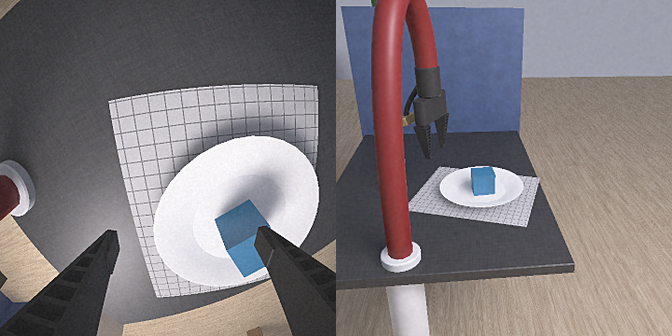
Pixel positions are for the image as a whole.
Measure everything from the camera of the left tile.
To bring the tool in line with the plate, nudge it right.
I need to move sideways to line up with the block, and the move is 7.4 cm to the right.
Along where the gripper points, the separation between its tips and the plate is 15.3 cm.
